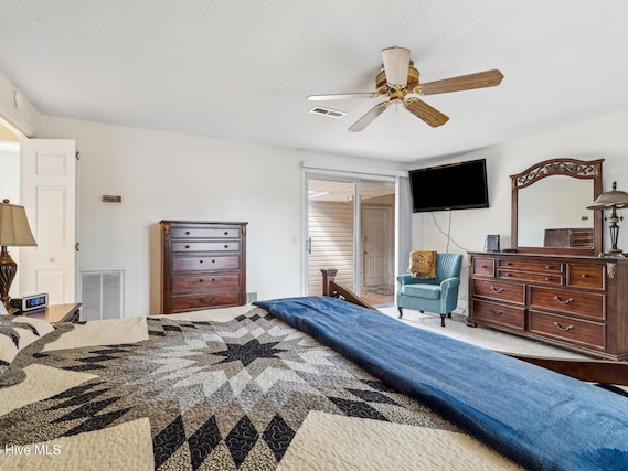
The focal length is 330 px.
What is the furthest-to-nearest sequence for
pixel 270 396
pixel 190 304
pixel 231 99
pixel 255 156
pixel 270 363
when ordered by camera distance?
pixel 255 156 > pixel 190 304 > pixel 231 99 > pixel 270 363 > pixel 270 396

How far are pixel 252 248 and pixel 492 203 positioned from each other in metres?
3.40

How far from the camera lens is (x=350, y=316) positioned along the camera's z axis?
6.32ft

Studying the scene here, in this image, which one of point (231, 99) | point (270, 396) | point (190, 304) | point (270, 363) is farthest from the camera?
point (190, 304)

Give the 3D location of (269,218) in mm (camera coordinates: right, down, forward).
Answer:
(-622, -232, 4682)

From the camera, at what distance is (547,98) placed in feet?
9.94

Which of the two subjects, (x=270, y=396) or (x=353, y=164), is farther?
(x=353, y=164)

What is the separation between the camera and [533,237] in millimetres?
4115

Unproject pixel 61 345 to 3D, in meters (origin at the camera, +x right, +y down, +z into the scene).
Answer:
(-1.10, 0.48, 1.45)

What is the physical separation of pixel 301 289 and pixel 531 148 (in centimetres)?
351

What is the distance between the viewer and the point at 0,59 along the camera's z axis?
2.36 m

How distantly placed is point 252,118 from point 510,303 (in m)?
3.62

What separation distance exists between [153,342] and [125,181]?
3.00m

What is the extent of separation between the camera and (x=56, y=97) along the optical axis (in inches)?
120

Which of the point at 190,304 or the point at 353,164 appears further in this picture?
the point at 353,164

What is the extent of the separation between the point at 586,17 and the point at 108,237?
178 inches

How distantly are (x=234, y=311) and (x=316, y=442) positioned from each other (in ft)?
4.70

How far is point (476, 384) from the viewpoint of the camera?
3.48ft

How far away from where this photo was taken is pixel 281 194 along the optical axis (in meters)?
4.75

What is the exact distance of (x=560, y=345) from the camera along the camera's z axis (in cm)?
345

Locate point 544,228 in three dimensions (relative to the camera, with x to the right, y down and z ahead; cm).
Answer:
(277, -8, 401)

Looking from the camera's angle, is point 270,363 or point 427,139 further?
point 427,139

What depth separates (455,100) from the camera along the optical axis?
122 inches
